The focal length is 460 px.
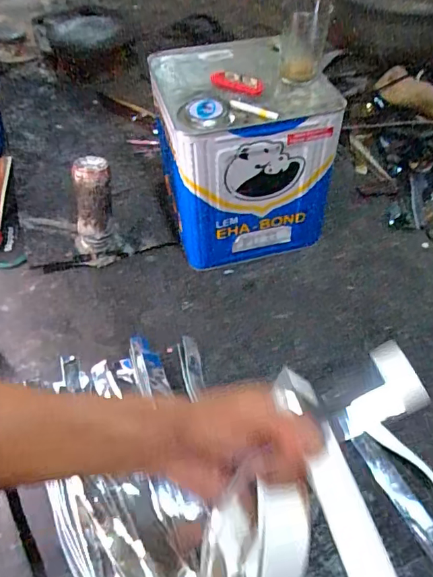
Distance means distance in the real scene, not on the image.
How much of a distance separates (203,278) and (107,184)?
21.1 cm

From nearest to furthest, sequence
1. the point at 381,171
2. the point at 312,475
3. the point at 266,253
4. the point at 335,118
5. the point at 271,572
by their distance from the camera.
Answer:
1. the point at 312,475
2. the point at 271,572
3. the point at 335,118
4. the point at 266,253
5. the point at 381,171

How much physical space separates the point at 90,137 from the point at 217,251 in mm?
418

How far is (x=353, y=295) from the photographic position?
0.726m

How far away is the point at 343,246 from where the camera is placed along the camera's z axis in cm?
79.0

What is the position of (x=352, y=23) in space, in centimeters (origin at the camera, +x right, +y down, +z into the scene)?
(31.8, -62.0, 105.8)

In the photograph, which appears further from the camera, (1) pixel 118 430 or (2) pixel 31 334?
(2) pixel 31 334

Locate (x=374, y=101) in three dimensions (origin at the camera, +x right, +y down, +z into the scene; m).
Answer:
(0.369, -0.437, 1.055)

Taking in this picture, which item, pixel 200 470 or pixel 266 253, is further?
pixel 266 253

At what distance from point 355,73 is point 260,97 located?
0.614 meters

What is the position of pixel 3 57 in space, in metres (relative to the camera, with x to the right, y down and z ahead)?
(-0.615, -0.669, 1.347)

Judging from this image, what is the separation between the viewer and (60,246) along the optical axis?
779mm

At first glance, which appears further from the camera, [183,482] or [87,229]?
[87,229]

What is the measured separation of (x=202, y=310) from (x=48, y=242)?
0.951 ft

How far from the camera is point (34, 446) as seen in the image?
0.316 metres

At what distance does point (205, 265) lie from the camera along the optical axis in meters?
0.768

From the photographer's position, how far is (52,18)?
4.130 ft

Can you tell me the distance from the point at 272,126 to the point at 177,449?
437mm

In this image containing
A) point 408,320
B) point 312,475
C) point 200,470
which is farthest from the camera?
point 408,320

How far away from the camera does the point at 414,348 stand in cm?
65.6

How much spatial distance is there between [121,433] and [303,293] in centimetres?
47.3

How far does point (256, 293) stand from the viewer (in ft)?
2.408

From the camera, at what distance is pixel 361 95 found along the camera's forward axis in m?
1.113
